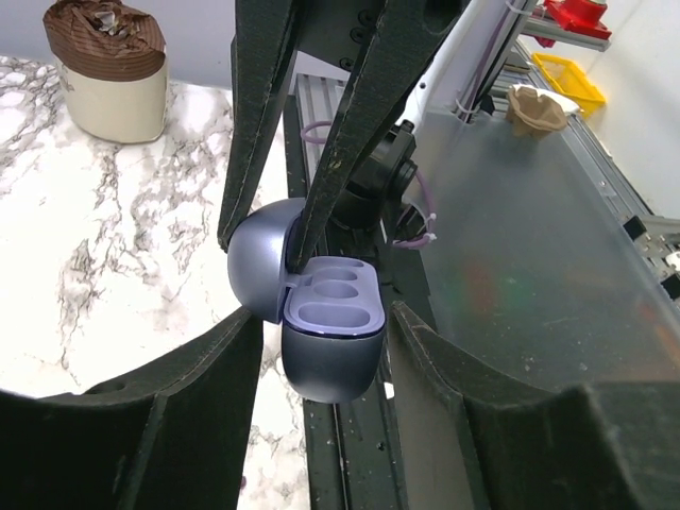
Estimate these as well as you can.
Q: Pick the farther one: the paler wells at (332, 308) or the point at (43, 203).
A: Depth comparison of the paler wells at (332, 308) and the point at (43, 203): the farther is the point at (43, 203).
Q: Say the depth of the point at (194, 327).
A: From the lens, the point at (194, 327) is about 38.7 centimetres away.
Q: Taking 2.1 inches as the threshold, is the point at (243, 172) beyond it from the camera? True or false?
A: true
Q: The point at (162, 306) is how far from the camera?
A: From where the picture was taken, the point at (162, 306) is about 39.1 centimetres away.
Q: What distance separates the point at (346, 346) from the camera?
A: Seen from the camera, the point at (346, 346) lies at a depth of 10.0 centimetres.
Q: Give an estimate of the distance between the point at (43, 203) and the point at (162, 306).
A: The point at (43, 203) and the point at (162, 306) are 17.5 centimetres apart.
